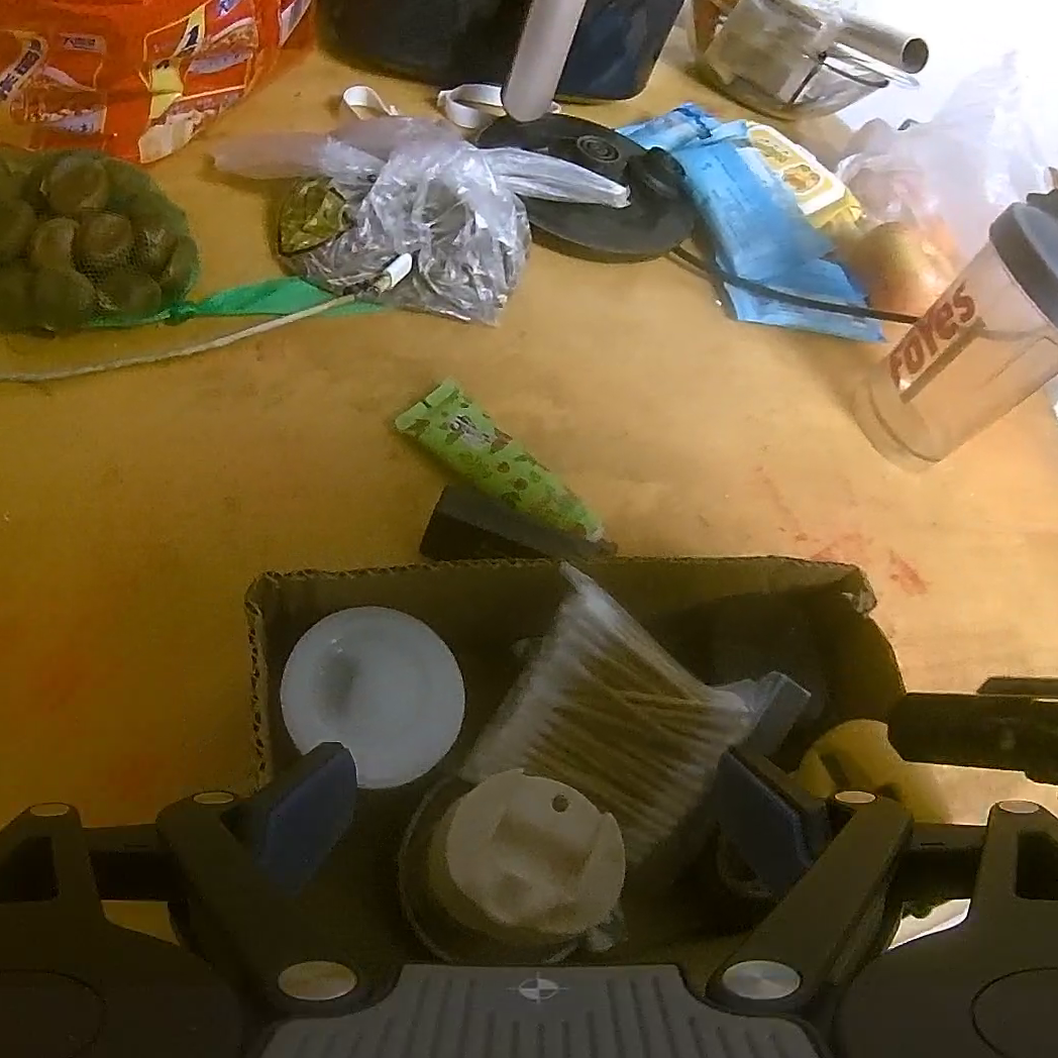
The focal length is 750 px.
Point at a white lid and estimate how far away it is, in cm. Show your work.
Position in the image: (371, 696)
Edges: (294, 647), (455, 741)
Size in the image = sqrt((455 - 294)^2 + (741 - 647)^2) = 186 px
Real size ≈ 5.5 cm
Distance from the camera = focal length * real size / size in the image = 750 * 5.5 / 186 = 22.2 cm
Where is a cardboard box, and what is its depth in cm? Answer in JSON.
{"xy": [543, 575], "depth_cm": 23.9}
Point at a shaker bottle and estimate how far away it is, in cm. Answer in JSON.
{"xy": [993, 327], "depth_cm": 32.9}
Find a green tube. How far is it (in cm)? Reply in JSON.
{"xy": [499, 458], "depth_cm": 31.9}
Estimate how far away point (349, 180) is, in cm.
33.4
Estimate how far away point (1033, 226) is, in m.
0.291
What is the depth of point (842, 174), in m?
0.525
